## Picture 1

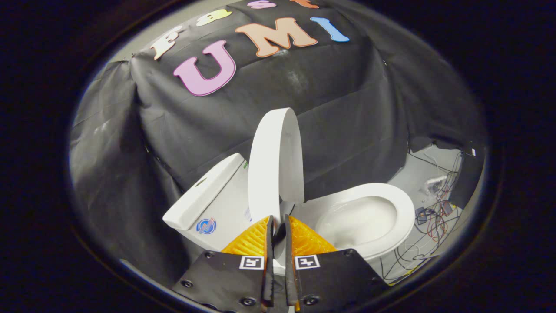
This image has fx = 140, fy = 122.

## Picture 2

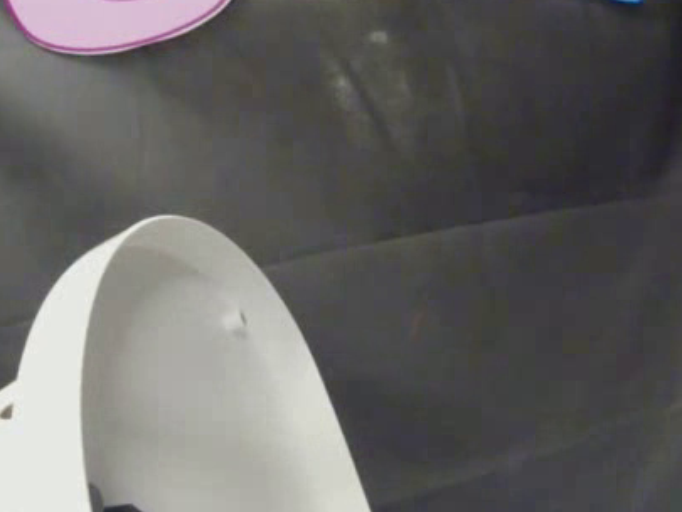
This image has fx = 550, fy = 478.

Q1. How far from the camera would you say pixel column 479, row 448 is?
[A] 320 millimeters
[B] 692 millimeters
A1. B

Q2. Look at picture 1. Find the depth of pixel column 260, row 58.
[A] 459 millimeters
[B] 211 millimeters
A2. A

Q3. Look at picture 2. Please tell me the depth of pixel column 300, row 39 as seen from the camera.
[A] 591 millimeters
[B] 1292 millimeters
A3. A

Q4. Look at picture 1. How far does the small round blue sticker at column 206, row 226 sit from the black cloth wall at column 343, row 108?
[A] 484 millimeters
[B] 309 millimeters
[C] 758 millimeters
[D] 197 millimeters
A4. C

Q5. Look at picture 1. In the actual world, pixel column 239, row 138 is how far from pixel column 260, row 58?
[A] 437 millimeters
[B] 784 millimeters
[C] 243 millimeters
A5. A

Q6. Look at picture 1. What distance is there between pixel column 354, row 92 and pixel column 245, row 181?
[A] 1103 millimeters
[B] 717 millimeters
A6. B

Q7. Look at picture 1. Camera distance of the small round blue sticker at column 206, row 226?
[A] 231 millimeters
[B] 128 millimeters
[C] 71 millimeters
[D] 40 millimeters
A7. A

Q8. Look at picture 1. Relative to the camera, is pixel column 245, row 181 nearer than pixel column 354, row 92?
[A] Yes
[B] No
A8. A

